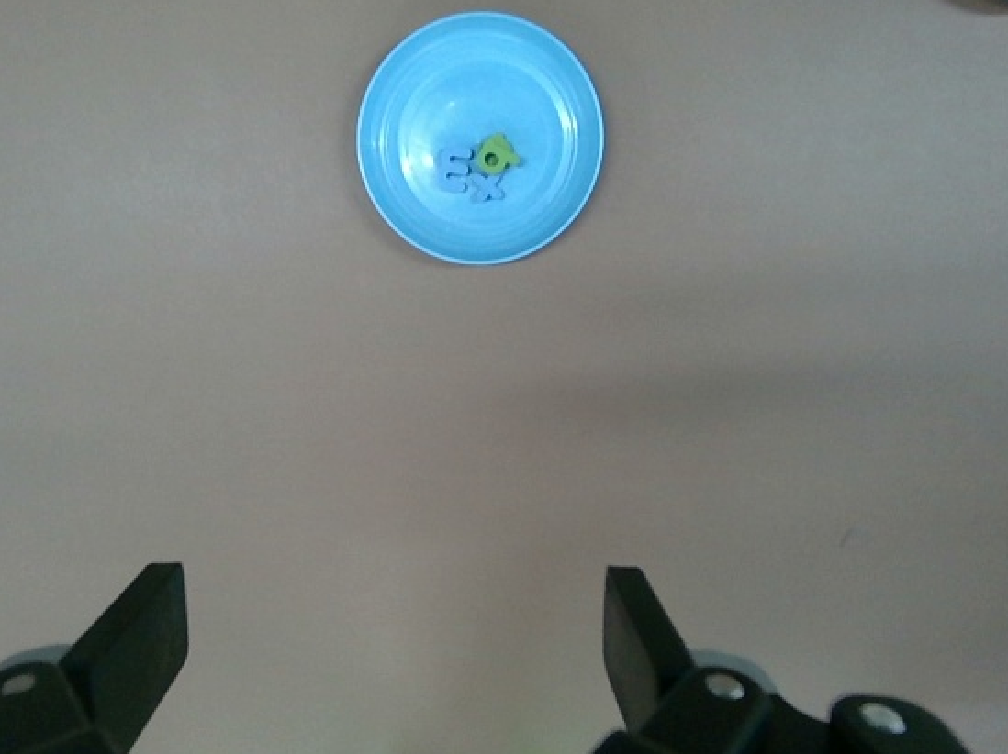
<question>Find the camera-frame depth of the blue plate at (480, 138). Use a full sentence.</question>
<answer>Looking through the camera, the blue plate at (480, 138) is about 23.3 inches away.</answer>
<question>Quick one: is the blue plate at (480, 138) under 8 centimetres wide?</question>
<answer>no</answer>
